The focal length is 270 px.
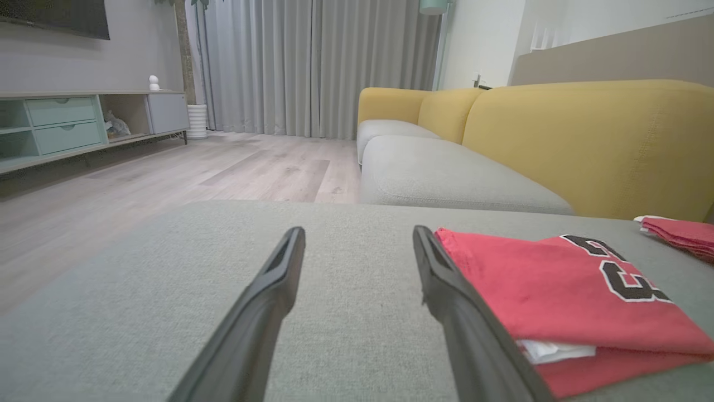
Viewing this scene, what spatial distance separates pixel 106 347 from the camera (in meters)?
0.20

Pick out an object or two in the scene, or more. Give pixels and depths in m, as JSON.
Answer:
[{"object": "garment", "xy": [563, 291], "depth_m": 0.235}, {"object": "TV cabinet", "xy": [66, 125], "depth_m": 1.502}]

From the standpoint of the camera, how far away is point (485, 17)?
6.818 ft

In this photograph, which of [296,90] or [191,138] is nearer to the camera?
[191,138]

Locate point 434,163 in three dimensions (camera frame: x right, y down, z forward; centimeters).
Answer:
(25.7, -16.2, 90.2)

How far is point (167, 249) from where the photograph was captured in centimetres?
32.6

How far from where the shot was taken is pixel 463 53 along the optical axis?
98.54 inches

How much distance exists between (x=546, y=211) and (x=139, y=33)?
132.71 inches

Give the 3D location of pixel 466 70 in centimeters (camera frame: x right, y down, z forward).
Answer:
(98.8, -128.4, 242.2)

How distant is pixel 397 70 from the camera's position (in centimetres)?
340.4

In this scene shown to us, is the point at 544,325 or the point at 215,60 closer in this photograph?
the point at 544,325

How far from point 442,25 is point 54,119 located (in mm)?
3661

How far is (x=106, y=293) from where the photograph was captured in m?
0.25

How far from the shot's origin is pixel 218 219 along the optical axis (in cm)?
41.0

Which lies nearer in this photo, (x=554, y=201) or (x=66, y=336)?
(x=66, y=336)

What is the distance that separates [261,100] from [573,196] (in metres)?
3.64

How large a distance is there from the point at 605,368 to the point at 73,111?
2415 millimetres

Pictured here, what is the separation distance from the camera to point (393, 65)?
11.085 feet
